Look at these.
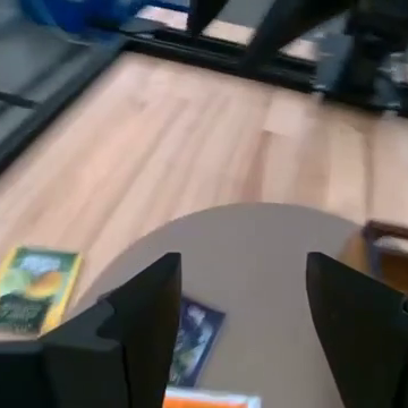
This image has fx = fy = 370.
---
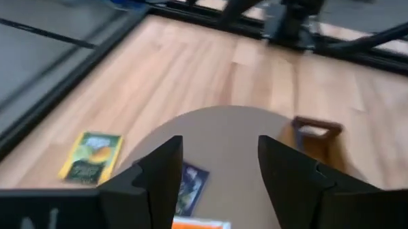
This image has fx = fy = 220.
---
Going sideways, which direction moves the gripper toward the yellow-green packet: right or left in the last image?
left

